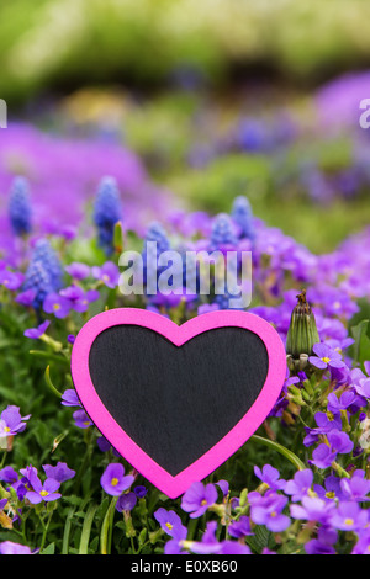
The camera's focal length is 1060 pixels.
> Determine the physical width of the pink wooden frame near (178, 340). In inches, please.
about 3in
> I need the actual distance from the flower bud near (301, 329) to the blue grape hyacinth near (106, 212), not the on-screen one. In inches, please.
about 7in
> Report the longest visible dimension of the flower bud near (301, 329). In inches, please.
about 1in
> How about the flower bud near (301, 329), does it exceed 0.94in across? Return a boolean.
false
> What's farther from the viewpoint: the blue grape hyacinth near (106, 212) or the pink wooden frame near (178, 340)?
the blue grape hyacinth
